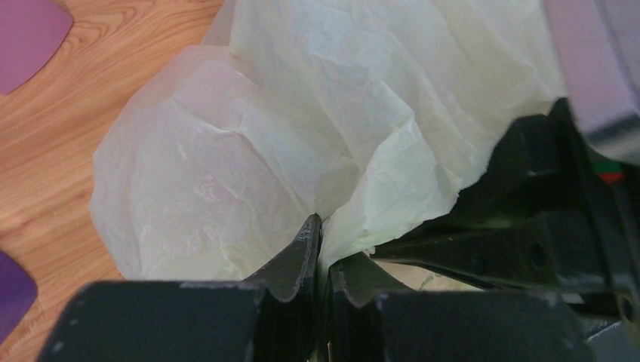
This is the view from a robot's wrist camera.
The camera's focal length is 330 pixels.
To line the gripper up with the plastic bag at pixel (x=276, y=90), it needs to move 2.8 cm left.
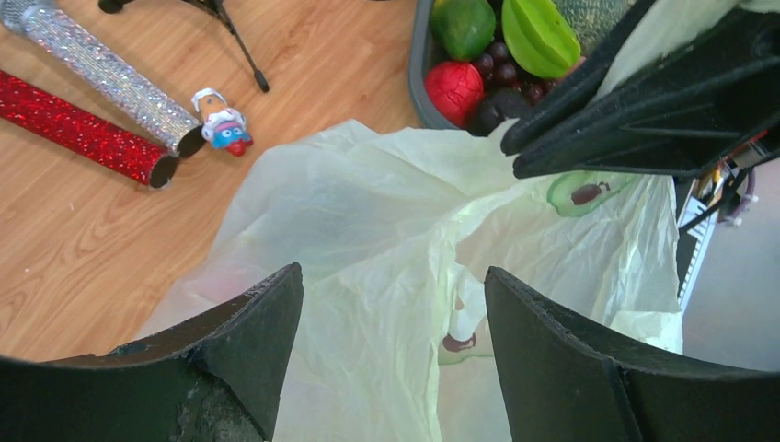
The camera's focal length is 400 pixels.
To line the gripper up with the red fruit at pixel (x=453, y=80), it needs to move 5.7 cm right.
